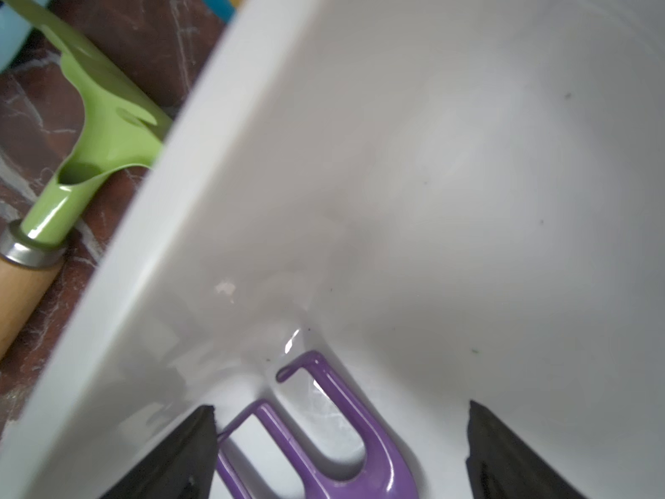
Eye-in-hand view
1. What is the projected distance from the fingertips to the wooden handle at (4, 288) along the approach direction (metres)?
0.031 m
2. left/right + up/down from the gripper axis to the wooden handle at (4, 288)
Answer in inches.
5.2 in left, then 1.1 in up
